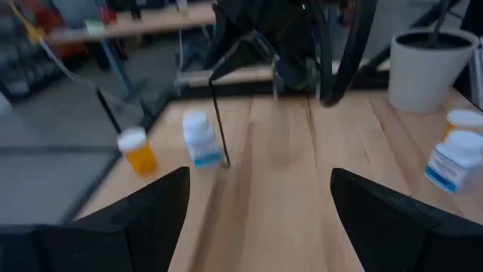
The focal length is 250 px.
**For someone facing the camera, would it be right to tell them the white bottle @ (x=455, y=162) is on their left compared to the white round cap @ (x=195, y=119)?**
yes

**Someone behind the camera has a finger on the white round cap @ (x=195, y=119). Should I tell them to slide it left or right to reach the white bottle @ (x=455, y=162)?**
right

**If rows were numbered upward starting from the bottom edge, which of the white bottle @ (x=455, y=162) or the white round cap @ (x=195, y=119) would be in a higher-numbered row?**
the white round cap

